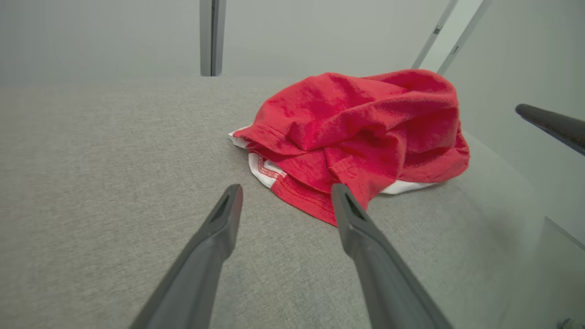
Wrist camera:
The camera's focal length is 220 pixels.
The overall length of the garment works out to 205 millimeters.
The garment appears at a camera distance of 208 millimeters.
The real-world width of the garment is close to 136 millimeters.
